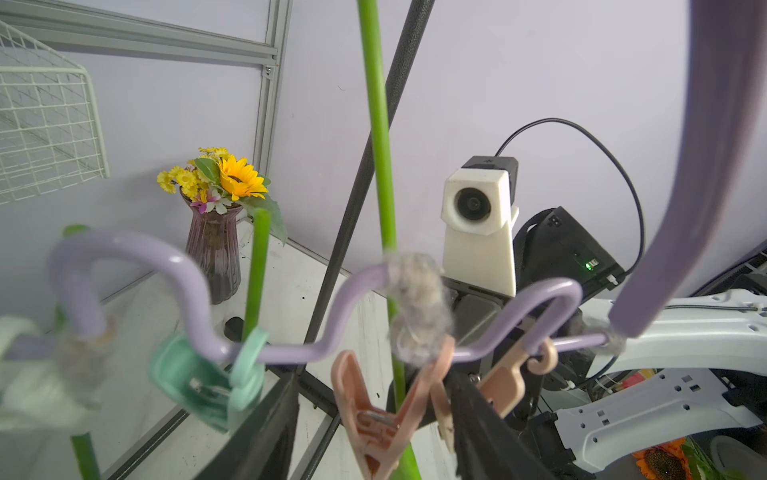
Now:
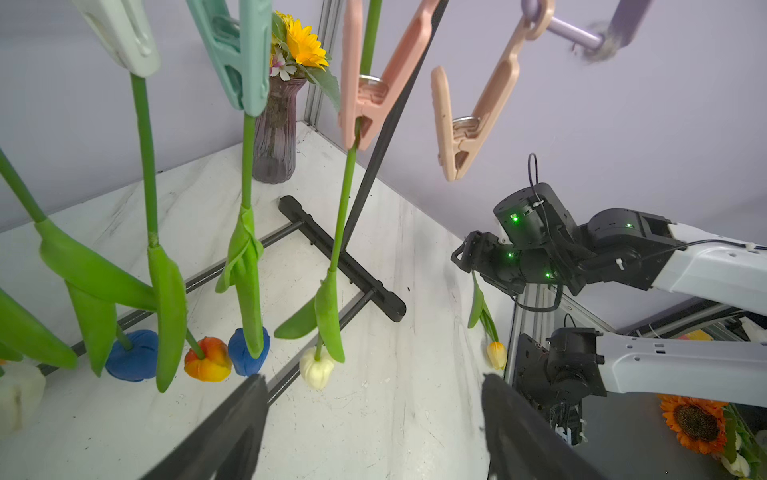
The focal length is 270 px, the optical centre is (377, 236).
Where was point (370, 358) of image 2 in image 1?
out of view
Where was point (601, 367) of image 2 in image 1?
[576, 463]
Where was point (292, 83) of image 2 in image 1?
[230, 212]
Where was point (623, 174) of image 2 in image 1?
hidden
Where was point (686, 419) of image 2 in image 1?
[657, 465]
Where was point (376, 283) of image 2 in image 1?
hidden
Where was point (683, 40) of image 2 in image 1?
[568, 141]
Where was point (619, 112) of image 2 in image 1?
[535, 195]
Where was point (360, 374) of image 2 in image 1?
out of view
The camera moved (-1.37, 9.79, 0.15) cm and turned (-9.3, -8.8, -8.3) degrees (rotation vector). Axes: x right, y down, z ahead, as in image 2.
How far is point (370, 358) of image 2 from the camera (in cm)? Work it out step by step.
Match in image 1: out of view, so can't triangulate
Estimated depth ≈ 42.5 cm
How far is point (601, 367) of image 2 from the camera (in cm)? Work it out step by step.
Match in image 1: (576, 463)
Lens distortion: small, but non-square pixels can throw off triangulation
Estimated depth ≈ 36.7 cm
